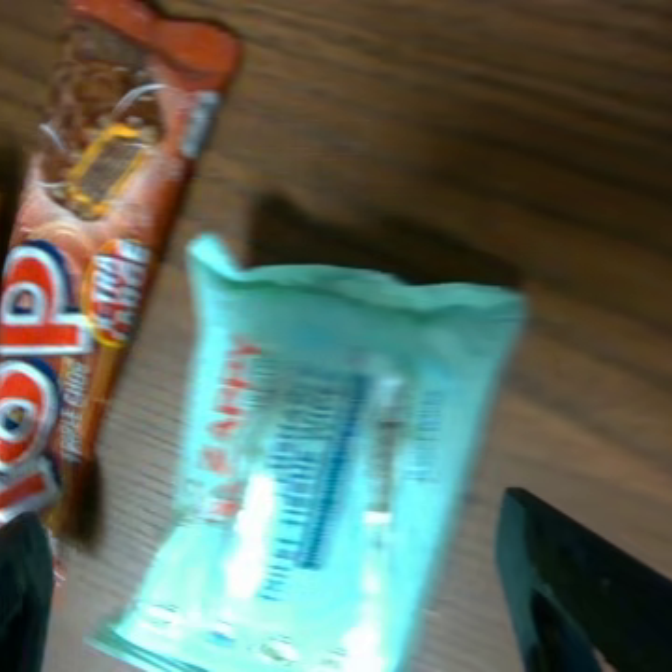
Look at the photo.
> Scanning the image like a line of Arabic text, which would you come to first, the teal packet at pixel (316,495) or the brown bar at pixel (86,280)?
the teal packet
> If this photo were printed on thin paper and held up to a light, would the brown bar at pixel (86,280) look to the left or right of the teal packet at pixel (316,495) when seen from the front?
left
> If this photo were flipped upside down, would the teal packet at pixel (316,495) appear below the brown bar at pixel (86,280)?
no
